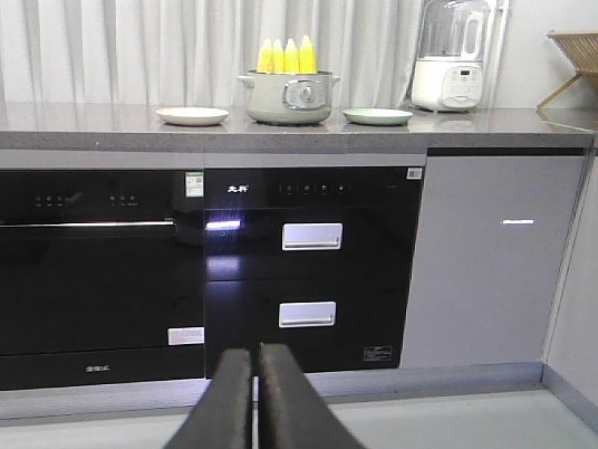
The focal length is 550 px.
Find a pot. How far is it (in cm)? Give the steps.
Pixel: (282, 97)
Opposite edges: (247, 97), (330, 98)
Span in the image = √((330 - 247)² + (98 - 97)²) = 83 px
Real span ≈ 22.3 cm
Distance from the camera = focal length · real span / span in the image = 550 · 22.3 / 83 = 147.8 cm
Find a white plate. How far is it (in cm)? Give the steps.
Pixel: (189, 116)
Opposite edges: (160, 116), (225, 116)
Span in the image = 225 - 160 = 65 px
Real span ≈ 17.2 cm
Distance from the camera = focal length · real span / span in the image = 550 · 17.2 / 65 = 145.5 cm
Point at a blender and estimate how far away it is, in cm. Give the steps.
Pixel: (451, 39)
Opposite edges: (417, 52), (484, 57)
Span in the image = √((484 - 417)² + (57 - 52)²) = 67 px
Real span ≈ 23.1 cm
Distance from the camera = focal length · real span / span in the image = 550 · 23.1 / 67 = 189.6 cm
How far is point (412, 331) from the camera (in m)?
1.65
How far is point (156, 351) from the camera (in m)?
1.55
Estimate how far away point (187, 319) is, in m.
1.53
